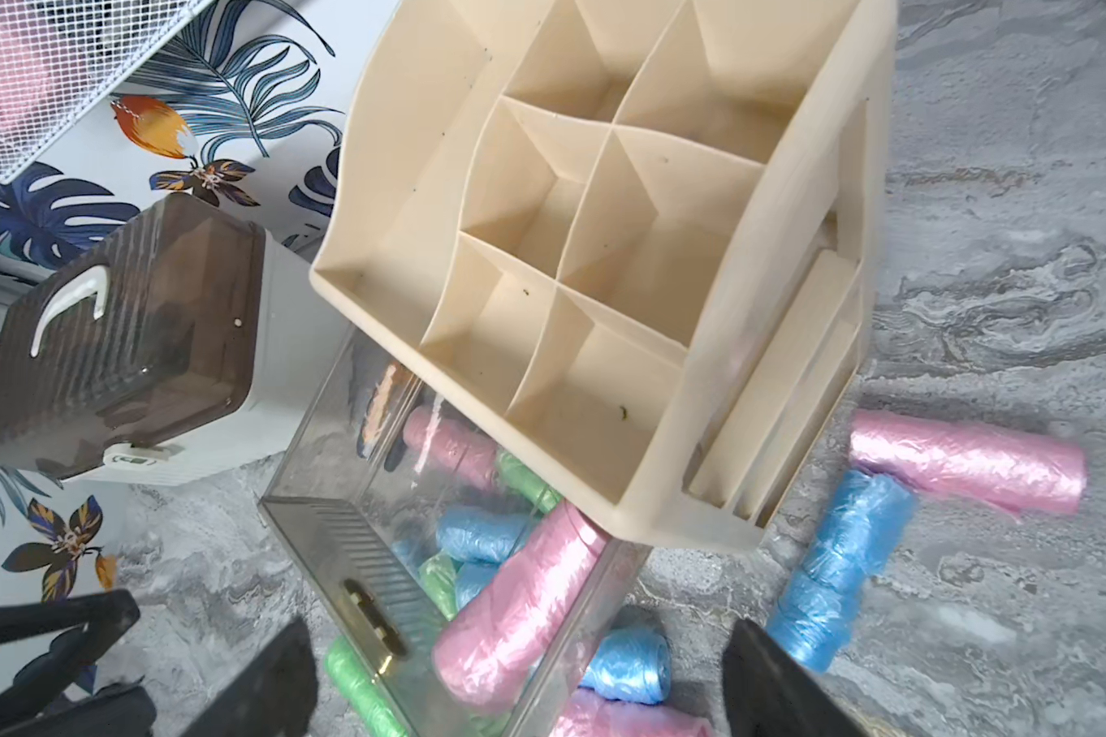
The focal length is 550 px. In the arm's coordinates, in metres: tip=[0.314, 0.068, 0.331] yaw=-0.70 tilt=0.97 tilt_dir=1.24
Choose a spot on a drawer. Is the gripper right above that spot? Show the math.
Drawer: at (351, 550)
Going straight down, the gripper lands at: (760, 619)
Gap right in the picture ≈ -0.187 m
Gap up in the picture ≈ 0.032 m
Picture right, in the arm's axes = (cos(yaw), sin(yaw)) = (cos(-0.70), sin(-0.70)) = (0.765, -0.644)
Picture up, in the arm's axes = (-sin(yaw), cos(yaw)) = (0.644, 0.765)
Move = gap right × picture right + gap up × picture up = -0.187 × (0.765, -0.644) + 0.032 × (0.644, 0.765) = (-0.122, 0.145) m
Goal = tip + move = (0.314, 0.068) + (-0.122, 0.145) = (0.192, 0.213) m
Distance to move = √((-0.122)² + 0.145²) = 0.189 m
Lined up (within 0.02 m)? 0.189 ≥ 0.02, so no
